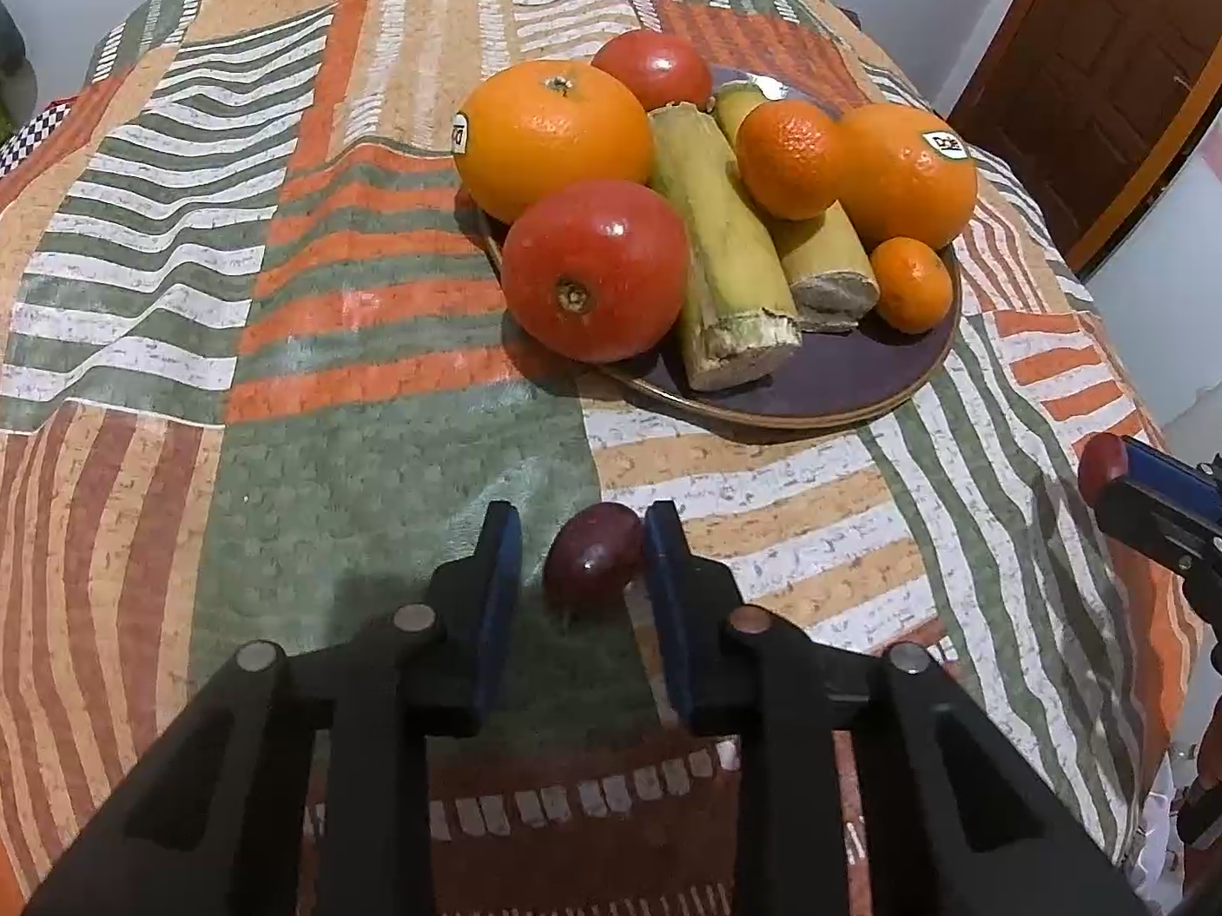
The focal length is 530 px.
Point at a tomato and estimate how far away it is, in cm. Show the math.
Location: (595, 263)
Opposite edges: (502, 271), (687, 271)
Size in pixels = 687 - 502 = 185 px
True size: about 4.4 cm
Depth = focal length * true size / size in pixels = 530 * 4.4 / 185 = 12.6 cm
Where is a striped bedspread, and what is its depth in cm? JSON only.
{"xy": [214, 377], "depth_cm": 14.2}
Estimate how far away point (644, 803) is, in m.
0.09
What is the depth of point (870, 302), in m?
0.16
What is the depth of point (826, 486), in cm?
13.9
